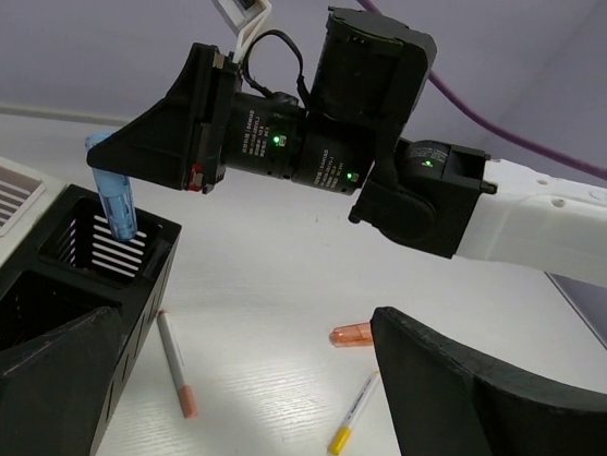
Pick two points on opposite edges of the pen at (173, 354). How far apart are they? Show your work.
Physical size ≈ 12.0 cm
Edge pixels: (160, 311), (192, 417)
Size in pixels = √((192 − 160)² + (417 − 311)²) = 111 px
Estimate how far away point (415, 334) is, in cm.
11.3
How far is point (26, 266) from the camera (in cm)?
31.3
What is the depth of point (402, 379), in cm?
12.2
